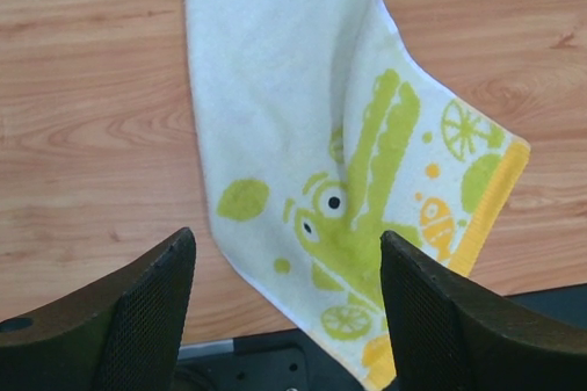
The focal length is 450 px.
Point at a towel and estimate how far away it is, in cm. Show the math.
Position in the image: (333, 144)
Edge pixels: (202, 157), (488, 119)
Size in the image = √((488 - 202)² + (157 - 119)²) = 289 px
Actual size ≈ 22.7 cm
Distance = focal length × actual size / size in the image = 450 × 22.7 / 289 = 35.3 cm
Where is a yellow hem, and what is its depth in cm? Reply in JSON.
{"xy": [516, 157], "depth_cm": 36.2}
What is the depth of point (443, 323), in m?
0.088
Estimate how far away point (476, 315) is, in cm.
8.1
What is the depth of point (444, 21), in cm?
35.9
